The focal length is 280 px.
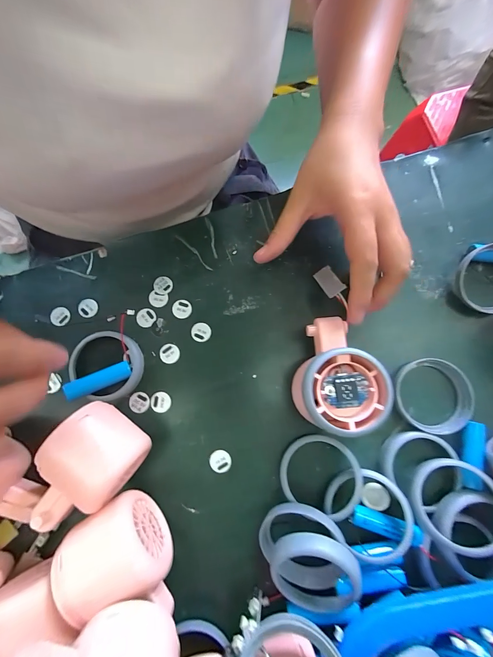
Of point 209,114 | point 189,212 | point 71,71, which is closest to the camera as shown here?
point 71,71

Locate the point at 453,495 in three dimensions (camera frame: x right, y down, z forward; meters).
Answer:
(0.150, 0.122, 0.206)

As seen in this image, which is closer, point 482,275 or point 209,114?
point 209,114

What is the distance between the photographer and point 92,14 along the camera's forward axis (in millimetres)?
128

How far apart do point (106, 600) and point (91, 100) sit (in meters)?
0.272

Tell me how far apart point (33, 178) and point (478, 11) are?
1775mm

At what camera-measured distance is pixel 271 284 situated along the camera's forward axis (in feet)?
0.840

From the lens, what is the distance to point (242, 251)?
0.261 m

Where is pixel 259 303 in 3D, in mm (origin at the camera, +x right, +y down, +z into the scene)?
(10, -22, 251)

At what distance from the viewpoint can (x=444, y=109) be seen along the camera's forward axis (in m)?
0.638

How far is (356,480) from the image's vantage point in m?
0.199

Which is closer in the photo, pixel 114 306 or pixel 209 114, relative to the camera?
pixel 209 114

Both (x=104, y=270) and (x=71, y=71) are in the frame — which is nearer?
(x=71, y=71)

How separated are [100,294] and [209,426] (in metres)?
0.152

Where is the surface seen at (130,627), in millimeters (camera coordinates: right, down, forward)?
(-64, 162, 148)

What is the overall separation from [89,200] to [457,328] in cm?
31.4

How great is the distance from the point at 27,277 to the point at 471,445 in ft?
1.290

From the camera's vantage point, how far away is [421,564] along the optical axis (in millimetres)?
202

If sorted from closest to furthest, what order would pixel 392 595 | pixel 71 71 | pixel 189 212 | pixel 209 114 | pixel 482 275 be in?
pixel 71 71, pixel 209 114, pixel 392 595, pixel 482 275, pixel 189 212

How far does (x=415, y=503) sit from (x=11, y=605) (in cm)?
26.3

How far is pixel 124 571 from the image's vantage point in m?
0.159

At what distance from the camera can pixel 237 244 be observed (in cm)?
26.2

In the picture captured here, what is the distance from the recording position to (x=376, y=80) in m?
0.225
